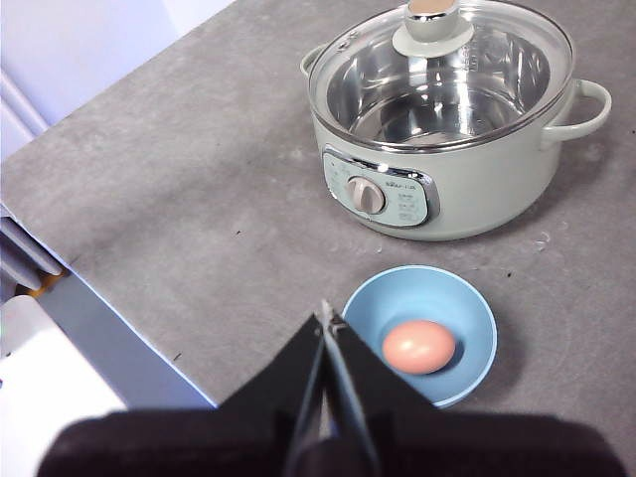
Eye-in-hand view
Where in the image do you see the egg, and how far from the camera (in cm)?
(417, 346), 36.1 cm
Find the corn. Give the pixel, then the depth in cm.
I can't spot any corn.
i need the depth for the bowl
37.0 cm
